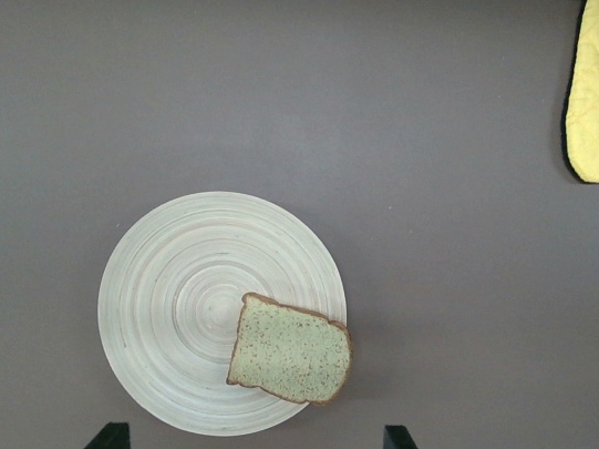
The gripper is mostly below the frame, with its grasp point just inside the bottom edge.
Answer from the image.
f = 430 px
From the fingertips, the distance to the plate located at (x=179, y=271) comes to 393 mm.
Distance from the fingertips to the bread located at (x=290, y=354): 346 mm.
